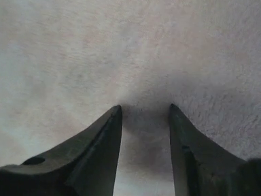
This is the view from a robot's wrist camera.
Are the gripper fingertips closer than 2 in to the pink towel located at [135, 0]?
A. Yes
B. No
B

